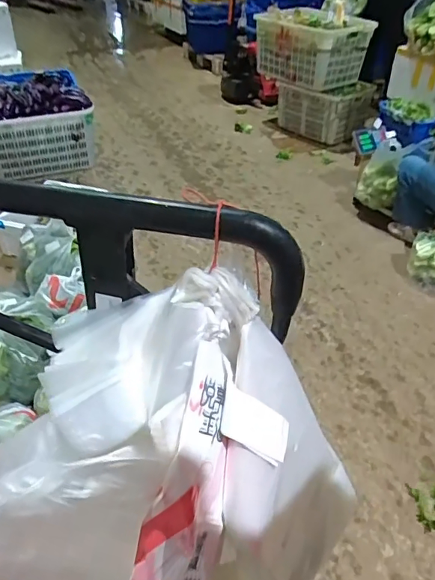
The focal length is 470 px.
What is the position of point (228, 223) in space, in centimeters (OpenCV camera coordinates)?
(1.0, -5.9, 43.9)

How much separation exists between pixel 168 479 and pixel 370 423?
1.442 meters

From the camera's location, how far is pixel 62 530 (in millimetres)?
420

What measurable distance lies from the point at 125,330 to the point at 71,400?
88 mm

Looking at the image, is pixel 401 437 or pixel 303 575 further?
pixel 401 437

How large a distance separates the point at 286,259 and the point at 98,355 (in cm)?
21.1

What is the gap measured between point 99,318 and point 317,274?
1.941m

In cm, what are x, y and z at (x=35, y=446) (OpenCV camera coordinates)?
(-18.0, 15.5, 44.7)

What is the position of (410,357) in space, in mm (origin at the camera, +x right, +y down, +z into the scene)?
(786, 282, 1954)

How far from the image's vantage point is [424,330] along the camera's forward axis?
6.760ft

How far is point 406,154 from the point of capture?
2.645m

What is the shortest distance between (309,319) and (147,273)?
775mm

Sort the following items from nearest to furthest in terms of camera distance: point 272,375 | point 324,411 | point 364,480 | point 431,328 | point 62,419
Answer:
point 62,419, point 272,375, point 364,480, point 324,411, point 431,328

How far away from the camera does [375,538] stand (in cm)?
136.0

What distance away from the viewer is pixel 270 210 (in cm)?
271.6

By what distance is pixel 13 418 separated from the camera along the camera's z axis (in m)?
1.142

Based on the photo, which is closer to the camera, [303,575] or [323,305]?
[303,575]

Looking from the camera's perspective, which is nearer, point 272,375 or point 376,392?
point 272,375

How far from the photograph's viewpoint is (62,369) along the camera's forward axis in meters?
0.480

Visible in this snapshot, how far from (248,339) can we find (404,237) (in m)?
2.319

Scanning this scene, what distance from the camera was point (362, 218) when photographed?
9.100 feet

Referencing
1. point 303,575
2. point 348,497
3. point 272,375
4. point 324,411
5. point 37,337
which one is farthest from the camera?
point 324,411

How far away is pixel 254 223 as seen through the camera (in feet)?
1.453
